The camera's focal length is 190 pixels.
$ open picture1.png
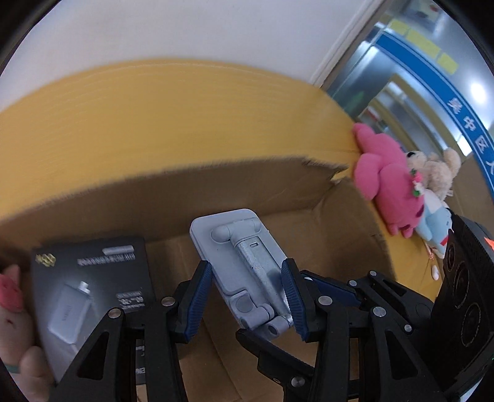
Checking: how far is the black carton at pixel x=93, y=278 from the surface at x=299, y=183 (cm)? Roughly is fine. 19 centimeters.
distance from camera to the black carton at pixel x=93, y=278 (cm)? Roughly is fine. 9 centimeters.
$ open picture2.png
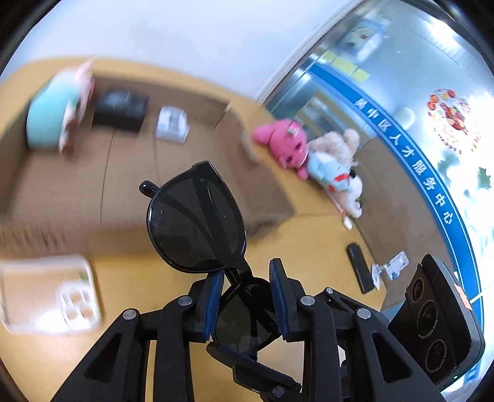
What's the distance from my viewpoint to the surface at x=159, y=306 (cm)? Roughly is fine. 18 centimeters.
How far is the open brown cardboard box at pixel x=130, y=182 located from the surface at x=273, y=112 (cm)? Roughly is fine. 105 centimeters.
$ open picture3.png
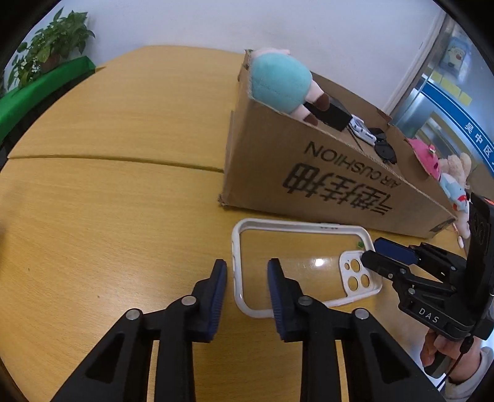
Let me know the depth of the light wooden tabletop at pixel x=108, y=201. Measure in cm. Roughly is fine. 13 centimeters.
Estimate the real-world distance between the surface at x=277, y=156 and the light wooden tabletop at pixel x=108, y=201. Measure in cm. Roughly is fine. 14 centimeters.
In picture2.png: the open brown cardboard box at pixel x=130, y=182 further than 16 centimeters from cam Yes.
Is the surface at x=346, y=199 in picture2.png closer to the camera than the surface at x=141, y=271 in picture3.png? No.
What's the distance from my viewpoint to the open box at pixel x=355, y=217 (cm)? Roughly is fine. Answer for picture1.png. 19 centimeters.
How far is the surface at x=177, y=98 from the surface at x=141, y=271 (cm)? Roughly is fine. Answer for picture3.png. 25 centimeters.
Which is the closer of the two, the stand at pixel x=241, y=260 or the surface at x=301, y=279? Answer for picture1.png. The surface at x=301, y=279.
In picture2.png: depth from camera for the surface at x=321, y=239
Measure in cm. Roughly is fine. 48 centimeters.
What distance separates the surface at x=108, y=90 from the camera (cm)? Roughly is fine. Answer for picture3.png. 21 centimeters.
